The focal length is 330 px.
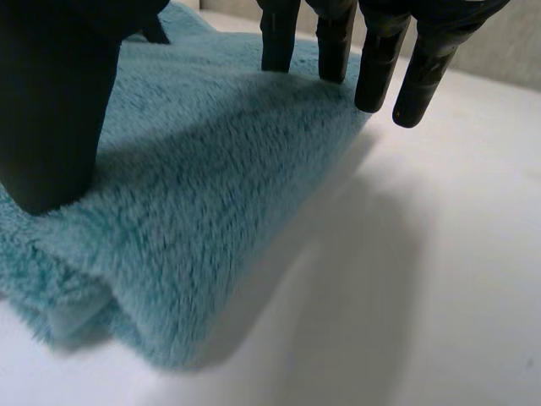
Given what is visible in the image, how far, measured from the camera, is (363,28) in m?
0.608

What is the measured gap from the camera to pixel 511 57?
49.1 centimetres

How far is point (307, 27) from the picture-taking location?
679 millimetres

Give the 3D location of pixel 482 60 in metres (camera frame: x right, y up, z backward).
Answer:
(0.335, 0.218, -0.515)

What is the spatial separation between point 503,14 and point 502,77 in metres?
0.087

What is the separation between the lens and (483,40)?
504 millimetres

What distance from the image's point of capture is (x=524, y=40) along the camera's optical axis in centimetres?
47.5

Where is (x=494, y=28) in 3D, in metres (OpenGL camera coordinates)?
(0.337, 0.256, -0.491)

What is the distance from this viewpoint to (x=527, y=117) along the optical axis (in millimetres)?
407

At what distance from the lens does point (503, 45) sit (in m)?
0.492

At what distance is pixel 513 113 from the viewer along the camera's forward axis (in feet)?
1.354
